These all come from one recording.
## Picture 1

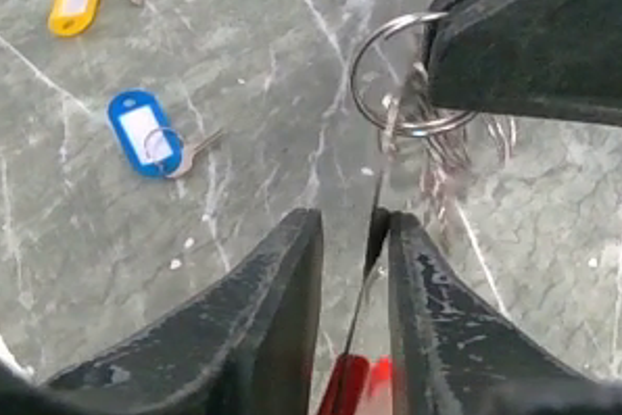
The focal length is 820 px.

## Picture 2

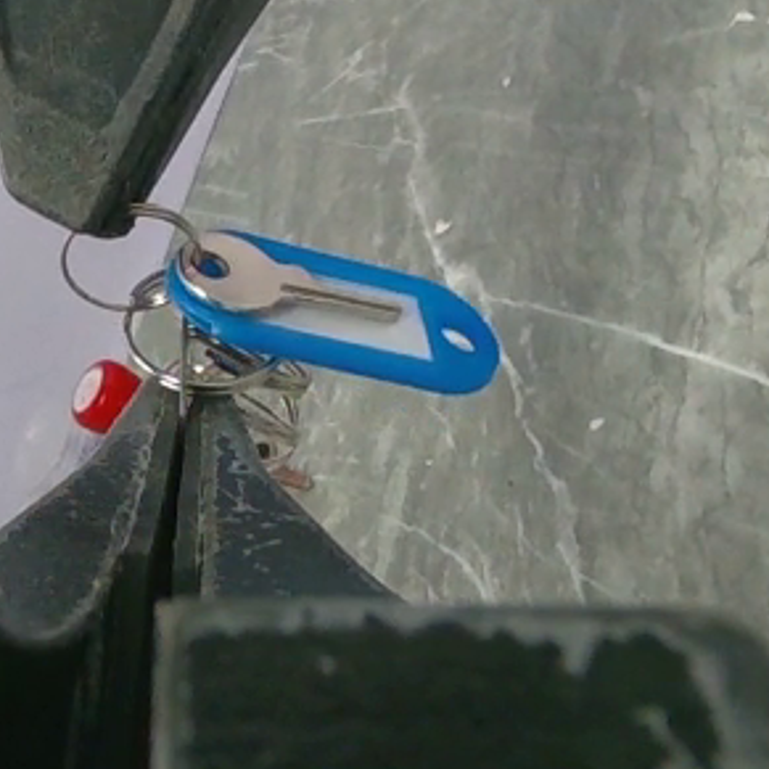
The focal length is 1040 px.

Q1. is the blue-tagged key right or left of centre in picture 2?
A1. left

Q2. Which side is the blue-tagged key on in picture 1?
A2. left

